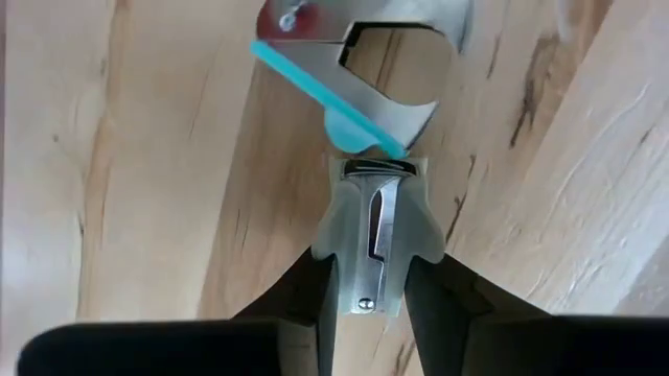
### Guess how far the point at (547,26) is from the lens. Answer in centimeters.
It's 9.4 centimeters away.

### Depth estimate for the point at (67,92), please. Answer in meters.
I'd estimate 0.125 meters.

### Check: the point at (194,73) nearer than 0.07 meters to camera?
no

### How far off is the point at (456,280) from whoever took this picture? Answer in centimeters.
Depth: 7.2 centimeters.

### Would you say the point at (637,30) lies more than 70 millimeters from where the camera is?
yes

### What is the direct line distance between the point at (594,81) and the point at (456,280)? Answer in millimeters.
It comes to 73 millimeters.

